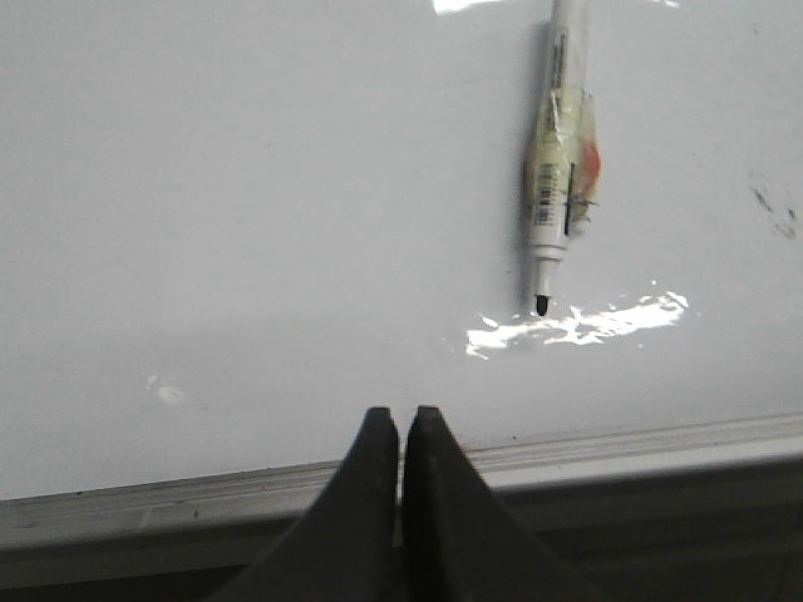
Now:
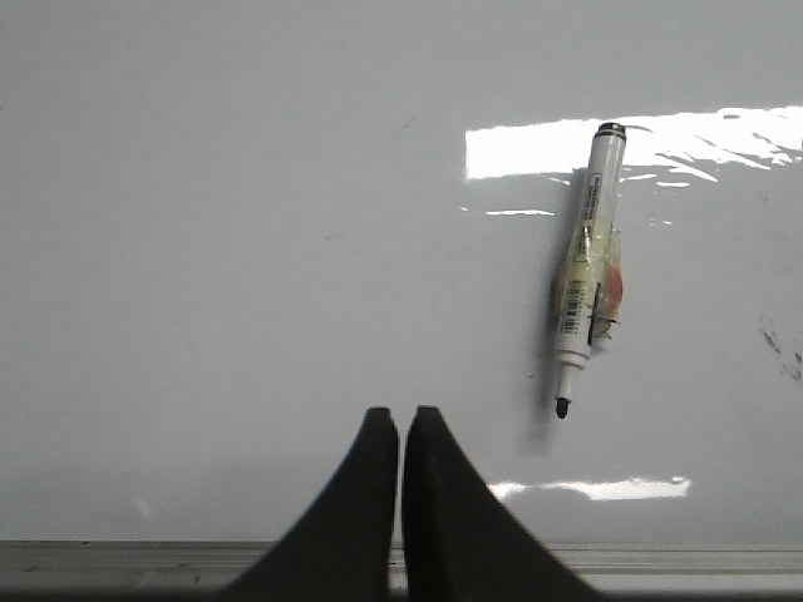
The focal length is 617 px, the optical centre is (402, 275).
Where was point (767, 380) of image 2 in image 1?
[760, 241]
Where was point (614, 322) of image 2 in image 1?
[592, 204]
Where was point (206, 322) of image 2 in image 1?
[156, 259]
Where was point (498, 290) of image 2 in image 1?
[465, 182]
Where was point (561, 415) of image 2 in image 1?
[541, 313]
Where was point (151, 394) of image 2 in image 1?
[113, 341]
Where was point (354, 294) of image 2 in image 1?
[309, 207]
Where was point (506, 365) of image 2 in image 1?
[480, 263]
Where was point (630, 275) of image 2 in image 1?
[607, 144]
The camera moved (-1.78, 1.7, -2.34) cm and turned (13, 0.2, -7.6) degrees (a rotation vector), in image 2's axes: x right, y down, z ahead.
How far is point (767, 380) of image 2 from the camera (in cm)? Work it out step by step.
In image 1: (760, 241)
Lens distortion: small
Without the rotation = (760, 241) rotated by (-13, -0.2, 7.6) degrees = (757, 431)
Shift in y = 431 − 380 = 51 px
Pixels from centre = 431 − 275 = 156 px
Depth = (focal length × move down − pixels from centre × move ahead) / shift = (617 × 1.7 − 156 × (-2.34)) / 51 = (1048.9 − (-365.04)) / 51 = 1413.94 / 51 = 27.7 cm
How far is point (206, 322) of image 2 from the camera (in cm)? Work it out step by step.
In image 1: (156, 259)
Lens distortion: small
Without the rotation = (156, 259) rotated by (-13, -0.2, 7.6) degrees = (145, 367)
Shift in x = 145 − 206 = -61 px
Pixels from centre = 145 − 402 = -257 px
Depth = (focal length × move right − pixels from centre × move ahead) / shift = (617 × (-1.78) − (-257) × (-2.34)) / (-61) = (-1098.26 − 601.38) / (-61) = -1699.64 / (-61) = 27.9 cm
